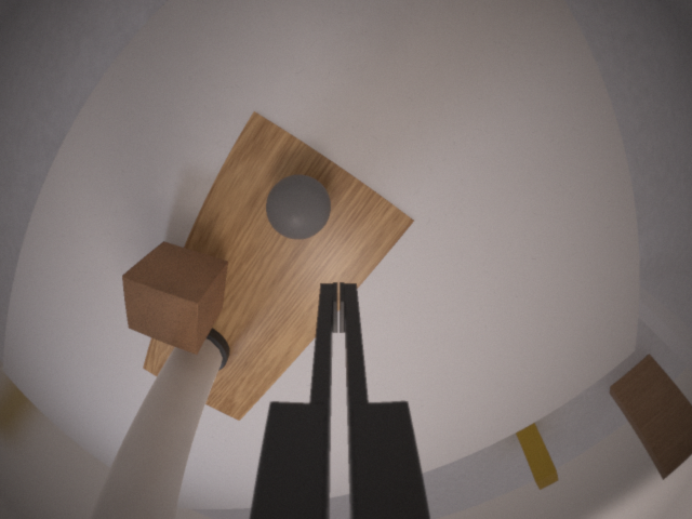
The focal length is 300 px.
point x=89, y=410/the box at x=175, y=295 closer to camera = the box at x=175, y=295
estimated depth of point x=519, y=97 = 27.9 centimetres
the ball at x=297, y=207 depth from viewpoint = 27.1 centimetres
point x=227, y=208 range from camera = 33.7 centimetres
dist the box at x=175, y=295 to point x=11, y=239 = 234.4 centimetres
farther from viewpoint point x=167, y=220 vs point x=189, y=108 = point x=167, y=220
